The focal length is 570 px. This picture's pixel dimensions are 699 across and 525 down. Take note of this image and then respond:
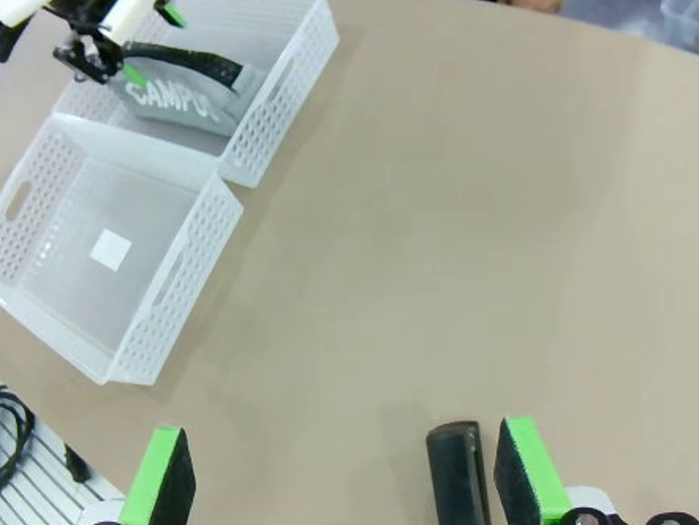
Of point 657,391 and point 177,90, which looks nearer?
point 657,391

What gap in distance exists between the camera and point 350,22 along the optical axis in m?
0.594

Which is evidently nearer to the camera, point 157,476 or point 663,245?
point 157,476

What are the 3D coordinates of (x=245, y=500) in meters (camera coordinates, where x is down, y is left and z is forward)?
(0.197, 0.085, 0.444)

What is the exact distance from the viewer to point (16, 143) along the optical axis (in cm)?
73.5

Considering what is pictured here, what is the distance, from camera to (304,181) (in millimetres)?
537

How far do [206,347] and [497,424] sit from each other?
26.4 cm

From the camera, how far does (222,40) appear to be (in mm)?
647

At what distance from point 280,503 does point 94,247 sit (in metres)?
0.352

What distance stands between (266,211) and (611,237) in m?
0.309

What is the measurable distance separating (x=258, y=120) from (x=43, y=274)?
32.6 centimetres

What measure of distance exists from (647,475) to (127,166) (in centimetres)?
59.9

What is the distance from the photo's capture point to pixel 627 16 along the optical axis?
1.509 metres

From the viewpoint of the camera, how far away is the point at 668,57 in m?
0.461

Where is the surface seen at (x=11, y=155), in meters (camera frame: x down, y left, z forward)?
(-0.157, 0.488, 0.727)

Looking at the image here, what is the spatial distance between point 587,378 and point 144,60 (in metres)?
0.509

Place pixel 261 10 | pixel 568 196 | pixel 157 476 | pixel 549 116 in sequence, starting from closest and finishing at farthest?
pixel 157 476 < pixel 568 196 < pixel 549 116 < pixel 261 10

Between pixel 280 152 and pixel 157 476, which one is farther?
pixel 280 152

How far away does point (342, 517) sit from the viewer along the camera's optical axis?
0.415m

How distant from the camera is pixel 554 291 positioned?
16.79 inches

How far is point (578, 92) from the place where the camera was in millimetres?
479

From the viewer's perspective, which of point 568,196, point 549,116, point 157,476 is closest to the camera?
point 157,476

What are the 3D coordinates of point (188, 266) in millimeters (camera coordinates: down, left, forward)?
(3, 142, 496)
